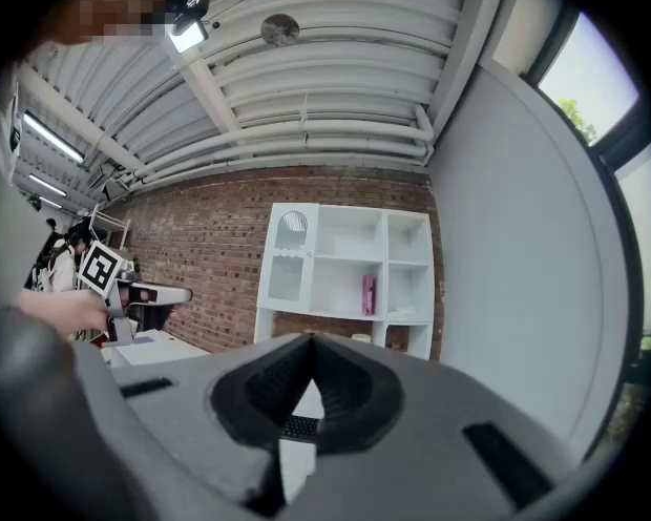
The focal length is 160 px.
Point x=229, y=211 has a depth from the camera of 131.4 cm.
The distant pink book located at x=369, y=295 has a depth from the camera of 90.0 cm.
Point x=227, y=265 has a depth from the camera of 121.2 cm.
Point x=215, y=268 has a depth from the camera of 121.4 cm.
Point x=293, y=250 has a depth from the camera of 87.5 cm.
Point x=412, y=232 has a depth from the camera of 106.5 cm.
